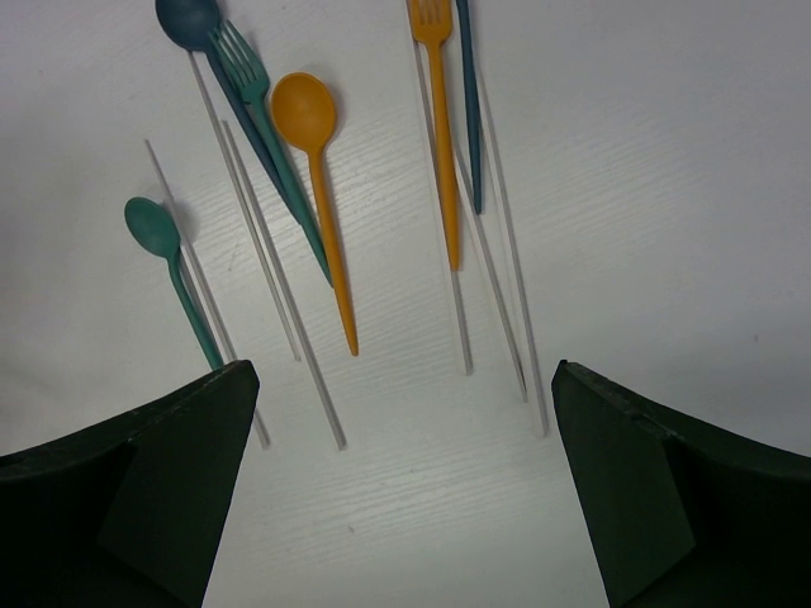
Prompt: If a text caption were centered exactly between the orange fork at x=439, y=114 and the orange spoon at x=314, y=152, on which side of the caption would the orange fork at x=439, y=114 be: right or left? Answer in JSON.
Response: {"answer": "right"}

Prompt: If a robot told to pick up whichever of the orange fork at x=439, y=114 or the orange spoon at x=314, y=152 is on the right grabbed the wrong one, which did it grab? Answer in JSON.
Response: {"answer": "the orange spoon"}

